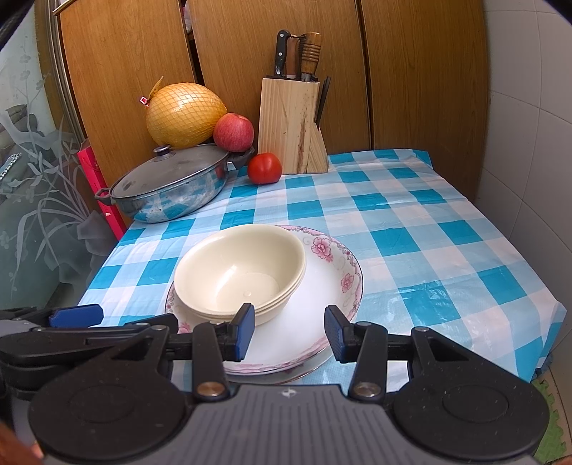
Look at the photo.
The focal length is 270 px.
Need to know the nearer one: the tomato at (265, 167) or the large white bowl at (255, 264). The large white bowl is nearer.
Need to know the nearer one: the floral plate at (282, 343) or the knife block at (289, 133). The floral plate is nearer.
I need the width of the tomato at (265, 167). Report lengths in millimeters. roughly 68 millimeters
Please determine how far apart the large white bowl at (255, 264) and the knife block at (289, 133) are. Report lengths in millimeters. Just about 347 millimeters.
